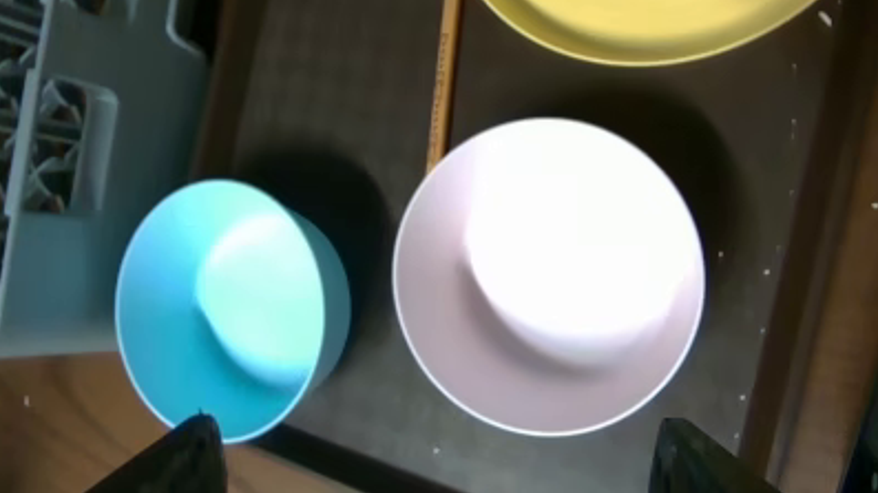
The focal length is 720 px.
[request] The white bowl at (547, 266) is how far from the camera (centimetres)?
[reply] About 30.9 centimetres
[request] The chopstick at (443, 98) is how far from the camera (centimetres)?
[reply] About 34.1 centimetres
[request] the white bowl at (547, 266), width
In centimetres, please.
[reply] About 12.0 centimetres
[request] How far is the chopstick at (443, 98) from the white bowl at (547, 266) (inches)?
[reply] About 3.7 inches
